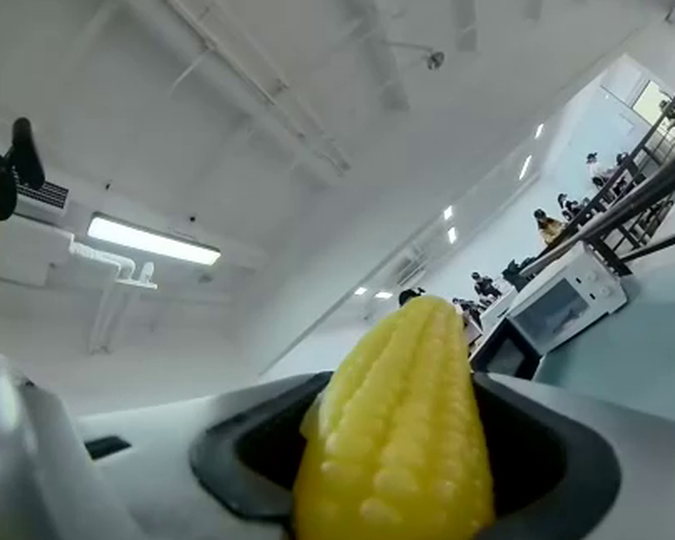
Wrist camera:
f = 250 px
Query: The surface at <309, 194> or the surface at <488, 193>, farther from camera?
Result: the surface at <488, 193>
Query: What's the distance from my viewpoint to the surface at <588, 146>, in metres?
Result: 3.21 m
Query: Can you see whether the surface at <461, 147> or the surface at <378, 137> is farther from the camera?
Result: the surface at <378, 137>
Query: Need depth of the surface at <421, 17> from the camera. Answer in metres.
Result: 1.88 m
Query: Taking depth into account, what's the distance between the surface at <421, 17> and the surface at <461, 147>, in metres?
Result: 1.60 m
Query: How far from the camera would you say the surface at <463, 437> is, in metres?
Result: 0.07 m
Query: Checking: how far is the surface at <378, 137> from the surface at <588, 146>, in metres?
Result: 4.75 m
